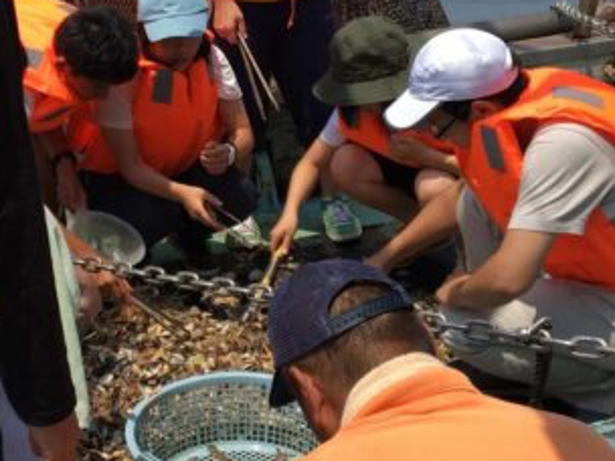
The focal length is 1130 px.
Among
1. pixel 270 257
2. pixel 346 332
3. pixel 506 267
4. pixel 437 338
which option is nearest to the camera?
pixel 346 332

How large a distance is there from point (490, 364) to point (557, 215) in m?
0.64

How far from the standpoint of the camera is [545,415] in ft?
5.55

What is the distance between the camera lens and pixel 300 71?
4.86 metres

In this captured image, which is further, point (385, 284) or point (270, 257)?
point (270, 257)

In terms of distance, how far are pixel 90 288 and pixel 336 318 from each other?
2.02m

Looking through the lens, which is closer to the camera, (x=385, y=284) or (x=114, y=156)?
(x=385, y=284)

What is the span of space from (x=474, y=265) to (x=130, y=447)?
1279 mm

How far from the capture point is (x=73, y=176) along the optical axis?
4199 millimetres

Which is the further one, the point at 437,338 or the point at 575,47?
the point at 575,47

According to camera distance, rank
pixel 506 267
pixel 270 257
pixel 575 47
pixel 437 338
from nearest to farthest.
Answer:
1. pixel 506 267
2. pixel 437 338
3. pixel 270 257
4. pixel 575 47

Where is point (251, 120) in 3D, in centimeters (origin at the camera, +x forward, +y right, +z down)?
(495, -24, -48)

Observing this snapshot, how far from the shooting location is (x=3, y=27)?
55.8 inches

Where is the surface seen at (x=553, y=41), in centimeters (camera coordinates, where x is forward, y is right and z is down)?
(561, 118, -92)

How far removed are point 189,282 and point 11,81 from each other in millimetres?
1797

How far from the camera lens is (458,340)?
3.32 m

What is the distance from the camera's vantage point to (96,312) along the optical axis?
3.92 metres

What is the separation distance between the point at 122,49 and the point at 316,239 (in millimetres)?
1521

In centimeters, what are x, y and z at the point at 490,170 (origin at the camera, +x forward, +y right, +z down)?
(313, 49, -16)

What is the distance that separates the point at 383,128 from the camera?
425 centimetres

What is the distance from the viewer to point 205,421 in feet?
11.2

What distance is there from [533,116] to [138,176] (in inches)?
68.9

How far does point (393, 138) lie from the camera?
4.24m
